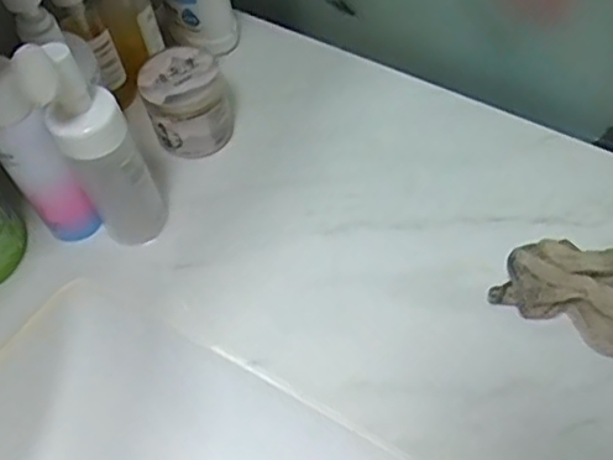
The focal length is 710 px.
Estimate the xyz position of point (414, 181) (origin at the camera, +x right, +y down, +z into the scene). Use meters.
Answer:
(0.087, -0.039, 0.573)

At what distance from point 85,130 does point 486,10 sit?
0.315 metres

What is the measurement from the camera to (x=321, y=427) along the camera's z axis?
0.479 m

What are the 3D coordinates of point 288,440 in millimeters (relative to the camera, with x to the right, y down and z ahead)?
(-12, 147, 499)

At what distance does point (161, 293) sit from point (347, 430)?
0.550ft

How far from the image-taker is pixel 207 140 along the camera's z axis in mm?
582

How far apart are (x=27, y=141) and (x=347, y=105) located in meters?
0.266

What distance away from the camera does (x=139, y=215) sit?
54.7cm

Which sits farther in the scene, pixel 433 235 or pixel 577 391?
pixel 433 235

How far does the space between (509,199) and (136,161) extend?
0.284 meters

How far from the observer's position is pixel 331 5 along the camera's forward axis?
2.097 feet

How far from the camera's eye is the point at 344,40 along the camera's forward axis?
658 mm

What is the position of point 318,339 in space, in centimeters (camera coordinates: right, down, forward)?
(0.8, 7.7, 50.1)

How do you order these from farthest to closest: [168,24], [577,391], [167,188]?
1. [168,24]
2. [167,188]
3. [577,391]

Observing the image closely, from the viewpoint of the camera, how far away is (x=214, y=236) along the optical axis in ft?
1.818

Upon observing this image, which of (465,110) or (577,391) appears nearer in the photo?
(577,391)

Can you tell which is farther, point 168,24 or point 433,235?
point 168,24

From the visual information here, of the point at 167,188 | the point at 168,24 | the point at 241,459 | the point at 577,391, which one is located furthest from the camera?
the point at 168,24

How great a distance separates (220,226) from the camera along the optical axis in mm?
559

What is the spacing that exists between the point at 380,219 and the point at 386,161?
2.18 inches

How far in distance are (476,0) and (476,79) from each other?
0.078 m

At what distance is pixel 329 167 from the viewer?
58.3cm

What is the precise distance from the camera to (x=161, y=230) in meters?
0.560
